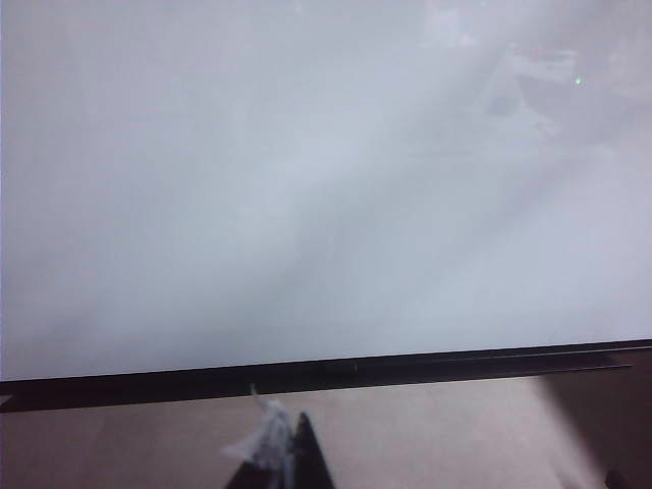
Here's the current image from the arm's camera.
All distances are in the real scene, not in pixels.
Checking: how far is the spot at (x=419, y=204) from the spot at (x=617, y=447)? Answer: 1183 mm
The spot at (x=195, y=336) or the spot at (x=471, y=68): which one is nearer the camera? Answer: the spot at (x=471, y=68)
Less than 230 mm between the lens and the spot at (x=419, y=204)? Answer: no
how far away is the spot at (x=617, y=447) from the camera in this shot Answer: 1204 mm
